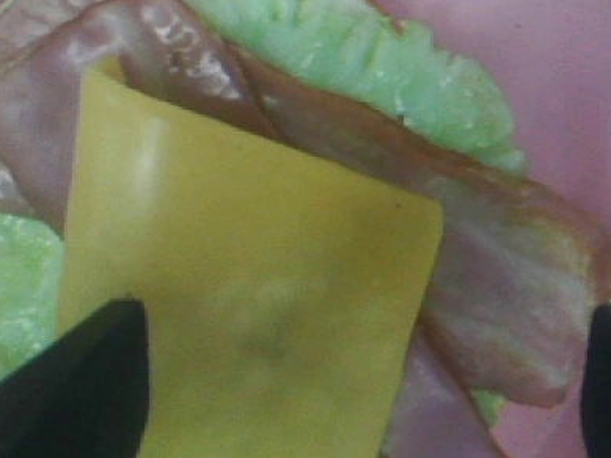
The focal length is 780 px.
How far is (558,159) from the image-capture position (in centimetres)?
17.4

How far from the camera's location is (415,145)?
0.495ft

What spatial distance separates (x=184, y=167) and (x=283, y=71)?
3.5cm

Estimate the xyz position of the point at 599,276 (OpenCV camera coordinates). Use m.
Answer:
(0.061, 0.010, 0.160)

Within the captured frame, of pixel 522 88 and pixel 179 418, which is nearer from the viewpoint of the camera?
pixel 179 418

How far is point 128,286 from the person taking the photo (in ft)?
0.417

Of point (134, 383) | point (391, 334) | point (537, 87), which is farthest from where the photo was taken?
point (537, 87)

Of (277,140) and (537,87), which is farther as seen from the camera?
(537,87)

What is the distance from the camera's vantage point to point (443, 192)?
6.00 inches

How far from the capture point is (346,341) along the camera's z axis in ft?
0.446

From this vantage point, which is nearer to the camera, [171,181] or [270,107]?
[171,181]

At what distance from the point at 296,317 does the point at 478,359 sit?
0.154 feet

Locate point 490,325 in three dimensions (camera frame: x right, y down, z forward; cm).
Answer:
(3.7, 1.9, 15.8)

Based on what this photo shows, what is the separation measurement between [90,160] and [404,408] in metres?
0.078

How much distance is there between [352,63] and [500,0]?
4.3cm

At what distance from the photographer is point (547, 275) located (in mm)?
158

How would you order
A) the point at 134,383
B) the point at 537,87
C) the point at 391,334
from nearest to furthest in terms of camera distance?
the point at 134,383 → the point at 391,334 → the point at 537,87

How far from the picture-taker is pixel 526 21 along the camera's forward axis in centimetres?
16.9

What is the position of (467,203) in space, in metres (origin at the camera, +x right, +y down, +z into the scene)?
(0.032, -0.005, 0.153)

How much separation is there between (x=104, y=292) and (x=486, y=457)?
85 mm

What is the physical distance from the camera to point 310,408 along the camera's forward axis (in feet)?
0.450

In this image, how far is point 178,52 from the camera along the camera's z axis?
14.1 cm

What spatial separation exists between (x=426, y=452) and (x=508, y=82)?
8.1 cm
